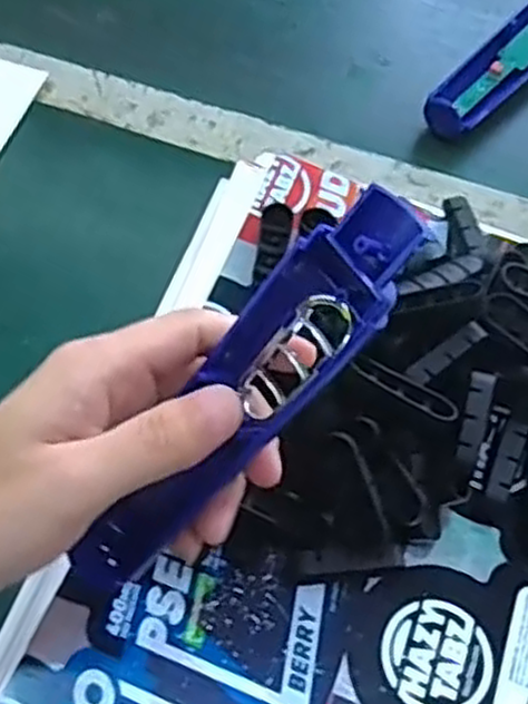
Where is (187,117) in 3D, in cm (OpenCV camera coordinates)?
(-4.5, -13.8, 48.0)

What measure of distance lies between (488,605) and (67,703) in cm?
17.1

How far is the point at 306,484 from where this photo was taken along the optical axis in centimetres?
36.3

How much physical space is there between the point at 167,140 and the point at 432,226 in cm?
16.0

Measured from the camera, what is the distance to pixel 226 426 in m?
0.263

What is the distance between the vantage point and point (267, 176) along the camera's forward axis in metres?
0.437

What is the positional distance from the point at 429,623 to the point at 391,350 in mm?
113

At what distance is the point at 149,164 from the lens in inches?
17.99

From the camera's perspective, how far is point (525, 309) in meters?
0.379

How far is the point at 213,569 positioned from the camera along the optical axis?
34.5 cm

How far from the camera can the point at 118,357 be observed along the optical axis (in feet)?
0.893

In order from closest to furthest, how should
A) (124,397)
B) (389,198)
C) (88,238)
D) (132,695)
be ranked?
(389,198) < (124,397) < (132,695) < (88,238)

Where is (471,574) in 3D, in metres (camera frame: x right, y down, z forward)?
(0.087, 0.092, 0.350)

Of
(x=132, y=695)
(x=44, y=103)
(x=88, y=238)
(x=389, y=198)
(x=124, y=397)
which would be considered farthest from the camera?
(x=44, y=103)

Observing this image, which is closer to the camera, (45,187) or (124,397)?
(124,397)

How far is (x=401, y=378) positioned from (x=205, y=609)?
0.126 meters

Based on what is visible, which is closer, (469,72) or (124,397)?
(124,397)

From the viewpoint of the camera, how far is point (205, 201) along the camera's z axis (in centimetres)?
44.6

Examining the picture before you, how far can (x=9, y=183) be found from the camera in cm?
43.9

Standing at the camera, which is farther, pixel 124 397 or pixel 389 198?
pixel 124 397

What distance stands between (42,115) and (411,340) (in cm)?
25.6

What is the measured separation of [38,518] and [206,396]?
2.48 inches

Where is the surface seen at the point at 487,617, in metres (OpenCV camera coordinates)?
(0.090, 0.107, 0.341)
